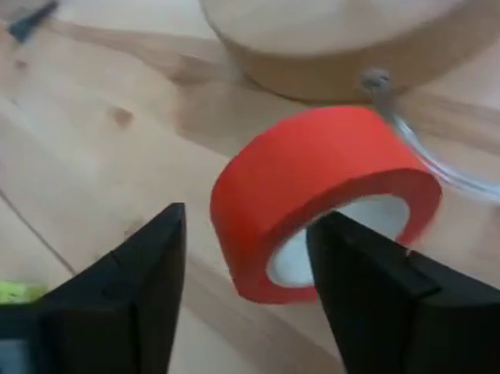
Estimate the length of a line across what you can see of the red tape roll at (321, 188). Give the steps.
Real span ≈ 5.5 cm
Opposite edges: (223, 253), (408, 146)
Span in pixels = sqrt((408 - 223)^2 + (253 - 146)^2) = 214 px
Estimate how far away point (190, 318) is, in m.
0.157
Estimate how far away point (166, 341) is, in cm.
8.3
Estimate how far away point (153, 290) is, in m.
0.071
